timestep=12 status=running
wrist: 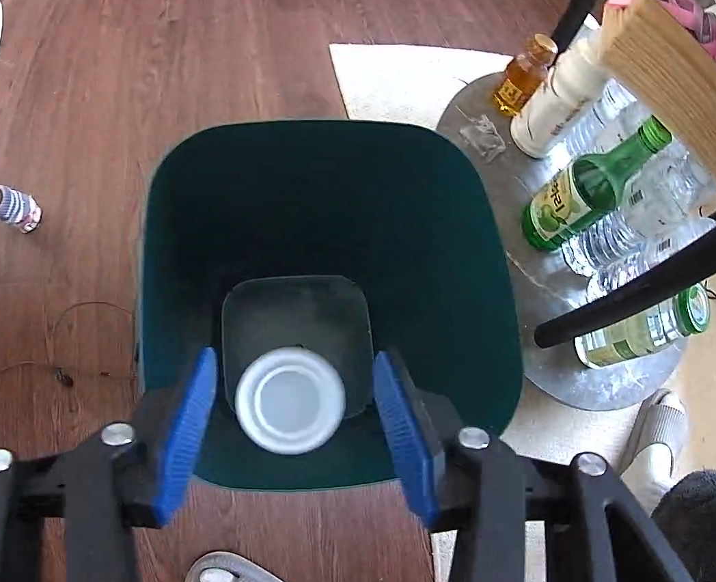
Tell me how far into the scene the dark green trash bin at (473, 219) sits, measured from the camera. It's about 0.284m away.
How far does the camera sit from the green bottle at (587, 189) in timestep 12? It's about 0.348m away.
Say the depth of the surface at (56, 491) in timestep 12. I'd estimate 0.057m.
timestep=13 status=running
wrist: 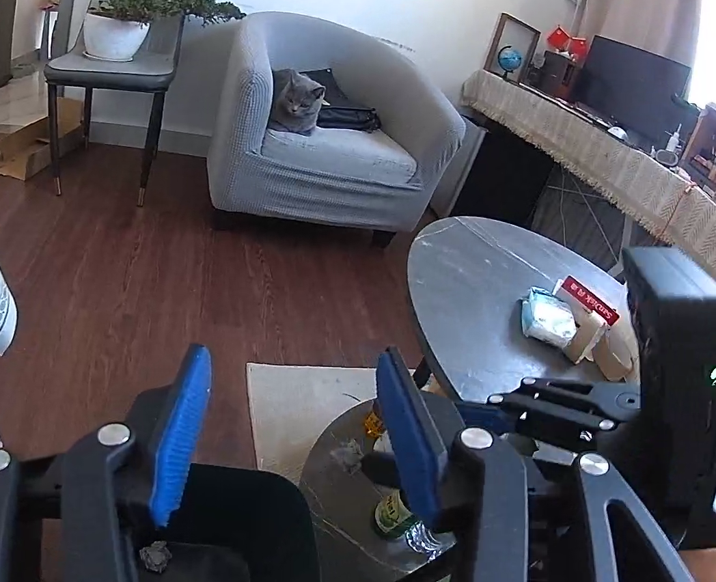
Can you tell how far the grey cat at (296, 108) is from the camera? I'd say 0.992m.
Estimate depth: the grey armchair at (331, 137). That's 1.145m.
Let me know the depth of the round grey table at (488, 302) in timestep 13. It's about 0.393m away.
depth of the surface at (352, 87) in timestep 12 Roughly 0.618m from the viewpoint.
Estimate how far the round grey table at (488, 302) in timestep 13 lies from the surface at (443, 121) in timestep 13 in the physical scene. 0.928m
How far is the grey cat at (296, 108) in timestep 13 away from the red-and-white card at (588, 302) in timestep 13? It comes to 0.861m.
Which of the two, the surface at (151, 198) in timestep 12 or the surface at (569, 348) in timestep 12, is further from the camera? The more distant is the surface at (569, 348) in timestep 12.
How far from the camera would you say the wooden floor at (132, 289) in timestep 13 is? Estimated at 0.920m.
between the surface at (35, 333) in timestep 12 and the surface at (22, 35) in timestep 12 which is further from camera That would be the surface at (22, 35) in timestep 12.
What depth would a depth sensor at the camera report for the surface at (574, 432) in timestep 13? The depth is 0.171m.
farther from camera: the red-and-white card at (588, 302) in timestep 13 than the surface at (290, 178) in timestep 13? no
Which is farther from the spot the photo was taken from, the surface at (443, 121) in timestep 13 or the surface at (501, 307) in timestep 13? The surface at (443, 121) in timestep 13 is deeper.
